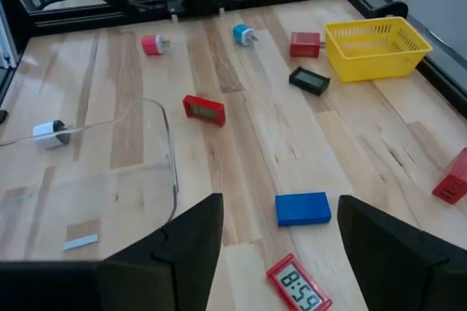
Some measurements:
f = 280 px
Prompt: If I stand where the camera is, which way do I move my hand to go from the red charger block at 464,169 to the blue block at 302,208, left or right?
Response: left

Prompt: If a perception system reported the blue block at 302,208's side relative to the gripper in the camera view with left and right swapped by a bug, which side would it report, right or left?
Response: left

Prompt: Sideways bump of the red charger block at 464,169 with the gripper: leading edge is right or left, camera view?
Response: right

